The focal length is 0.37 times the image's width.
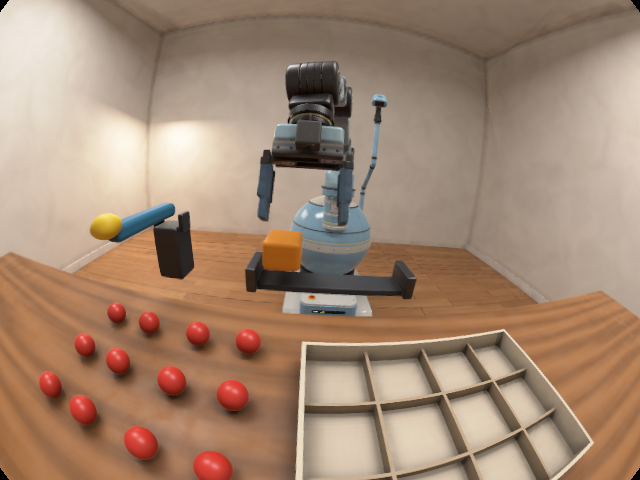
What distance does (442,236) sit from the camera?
308.5 centimetres

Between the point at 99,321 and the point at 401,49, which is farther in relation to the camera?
the point at 401,49

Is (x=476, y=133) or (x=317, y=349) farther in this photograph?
(x=476, y=133)

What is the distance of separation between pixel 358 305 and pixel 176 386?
1.367 metres

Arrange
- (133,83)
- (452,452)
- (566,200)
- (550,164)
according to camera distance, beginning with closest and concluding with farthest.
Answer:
(452,452), (566,200), (550,164), (133,83)

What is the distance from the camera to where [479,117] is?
8.245 feet

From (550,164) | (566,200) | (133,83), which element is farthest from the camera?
(133,83)

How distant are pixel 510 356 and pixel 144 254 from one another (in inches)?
112.36

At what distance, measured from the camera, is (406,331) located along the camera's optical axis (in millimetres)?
278

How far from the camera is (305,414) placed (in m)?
0.160

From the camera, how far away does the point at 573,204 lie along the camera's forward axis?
1271 mm

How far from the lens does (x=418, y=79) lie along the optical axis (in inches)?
93.59

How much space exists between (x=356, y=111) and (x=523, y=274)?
273.4 centimetres

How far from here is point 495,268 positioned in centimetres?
242.4

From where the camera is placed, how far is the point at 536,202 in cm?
178.1

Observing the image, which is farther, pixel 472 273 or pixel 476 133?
pixel 476 133

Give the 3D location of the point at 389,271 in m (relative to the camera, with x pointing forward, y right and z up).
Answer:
(2.263, 0.688, -0.312)

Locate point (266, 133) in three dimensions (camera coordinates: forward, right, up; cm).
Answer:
(260.4, -64.4, 128.1)

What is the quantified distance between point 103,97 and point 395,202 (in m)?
3.810

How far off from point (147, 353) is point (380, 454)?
247 millimetres

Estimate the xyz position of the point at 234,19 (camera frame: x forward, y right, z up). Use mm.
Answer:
(2023, -1136, 2929)

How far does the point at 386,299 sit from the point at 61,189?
3.160 meters

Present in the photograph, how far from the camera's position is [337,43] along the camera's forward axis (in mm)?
2224
